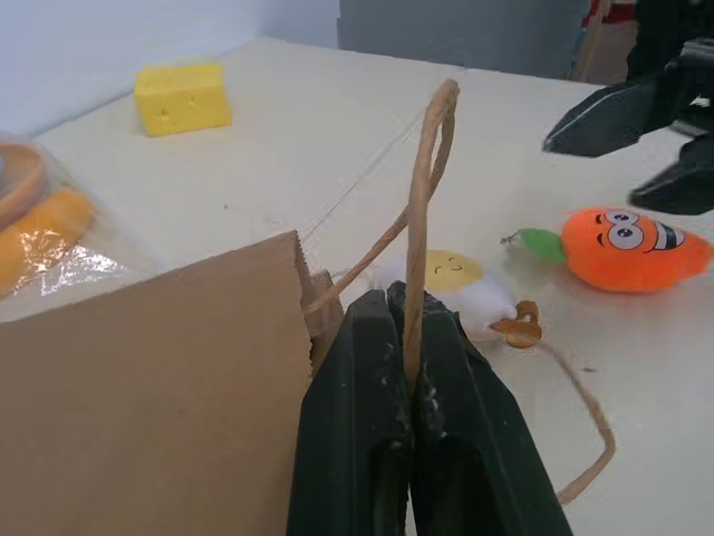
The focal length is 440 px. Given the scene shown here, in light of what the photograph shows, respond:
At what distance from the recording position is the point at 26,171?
346 millimetres

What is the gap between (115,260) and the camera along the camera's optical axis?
0.333m

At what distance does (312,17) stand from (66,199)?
703mm

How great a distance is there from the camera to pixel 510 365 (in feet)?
0.866

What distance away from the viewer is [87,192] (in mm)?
413

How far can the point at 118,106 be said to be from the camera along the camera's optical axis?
564 millimetres

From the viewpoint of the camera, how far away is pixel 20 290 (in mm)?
305

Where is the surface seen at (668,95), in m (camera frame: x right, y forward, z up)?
(0.124, 0.172, 0.069)

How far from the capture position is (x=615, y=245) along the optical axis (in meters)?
0.282

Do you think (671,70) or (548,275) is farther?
(548,275)

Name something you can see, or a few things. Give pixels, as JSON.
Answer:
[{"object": "twine handle", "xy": [430, 179]}]

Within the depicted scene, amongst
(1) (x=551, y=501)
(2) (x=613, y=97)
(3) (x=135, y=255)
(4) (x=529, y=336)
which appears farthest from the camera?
(3) (x=135, y=255)

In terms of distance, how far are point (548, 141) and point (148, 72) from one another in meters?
0.504

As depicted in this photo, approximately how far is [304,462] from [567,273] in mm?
307

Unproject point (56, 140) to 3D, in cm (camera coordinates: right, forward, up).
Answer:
(-34.4, 49.9, 14.7)

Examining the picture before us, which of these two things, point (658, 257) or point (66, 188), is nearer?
point (658, 257)

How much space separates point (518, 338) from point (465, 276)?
0.046 m

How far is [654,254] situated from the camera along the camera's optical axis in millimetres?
276
